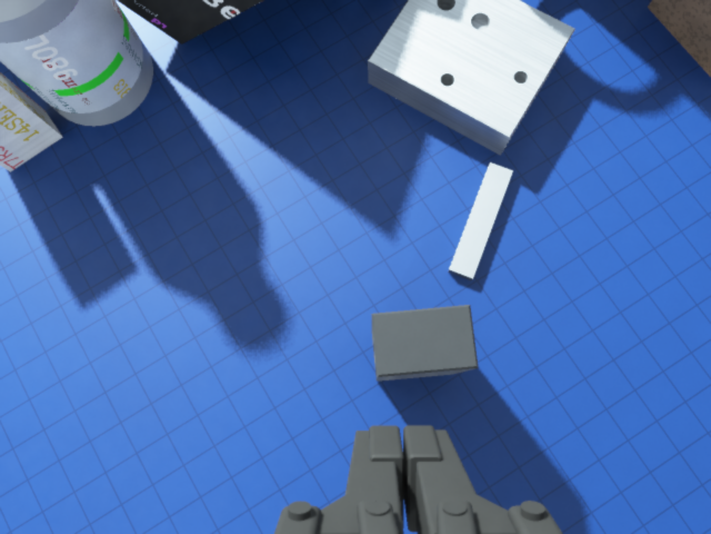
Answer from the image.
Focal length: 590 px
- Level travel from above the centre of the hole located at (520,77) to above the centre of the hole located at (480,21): 4 cm
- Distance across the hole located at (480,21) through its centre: 1 cm
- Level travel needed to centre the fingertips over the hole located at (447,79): 17 cm
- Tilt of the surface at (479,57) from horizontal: 0°
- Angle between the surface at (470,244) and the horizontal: 0°
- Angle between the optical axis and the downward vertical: 12°
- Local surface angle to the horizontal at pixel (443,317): 0°
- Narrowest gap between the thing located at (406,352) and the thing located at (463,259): 3 cm
